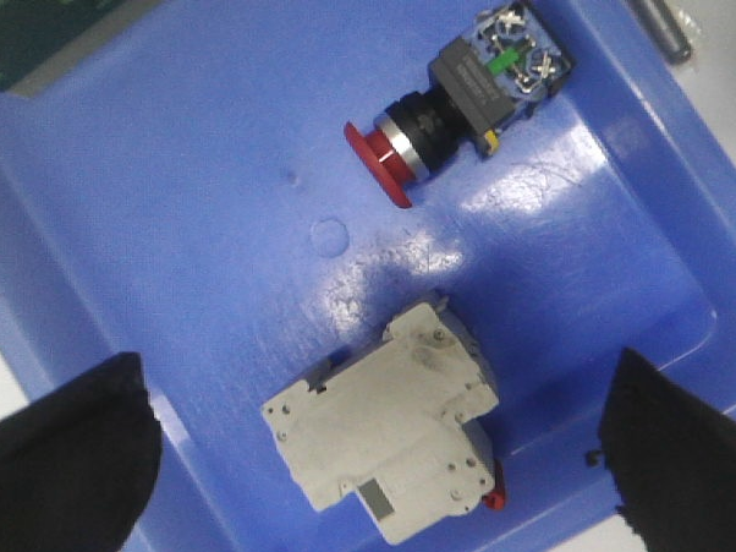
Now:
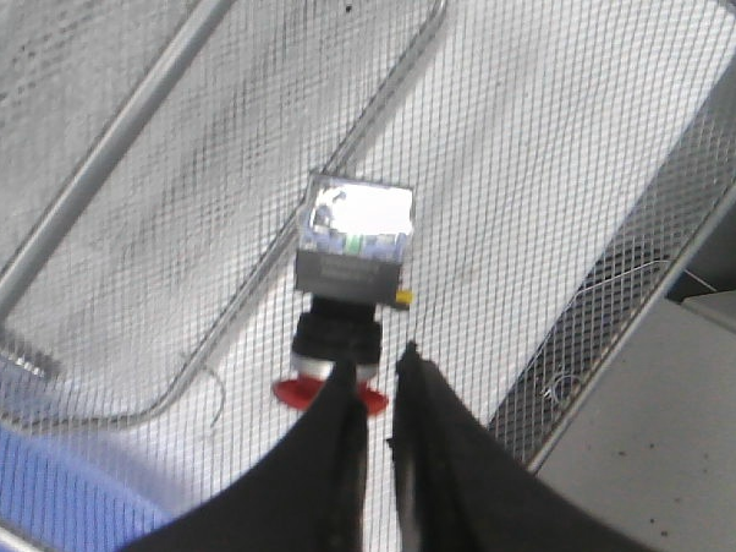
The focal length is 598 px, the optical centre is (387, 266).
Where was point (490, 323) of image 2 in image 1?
out of view
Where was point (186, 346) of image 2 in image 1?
out of view
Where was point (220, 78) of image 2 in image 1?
out of view
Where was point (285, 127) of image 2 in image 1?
out of view
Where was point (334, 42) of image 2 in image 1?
out of view
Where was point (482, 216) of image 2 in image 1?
out of view
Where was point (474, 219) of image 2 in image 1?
out of view
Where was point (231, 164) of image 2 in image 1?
out of view
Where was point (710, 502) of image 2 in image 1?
out of view
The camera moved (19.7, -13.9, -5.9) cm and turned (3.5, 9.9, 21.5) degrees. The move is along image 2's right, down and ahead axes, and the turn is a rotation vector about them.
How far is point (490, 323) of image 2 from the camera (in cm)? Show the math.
Match in image 1: out of view, so can't triangulate
Depth by eye ≈ 30.0 cm
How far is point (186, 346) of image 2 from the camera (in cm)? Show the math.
Match in image 1: out of view, so can't triangulate
Depth by eye ≈ 29.8 cm
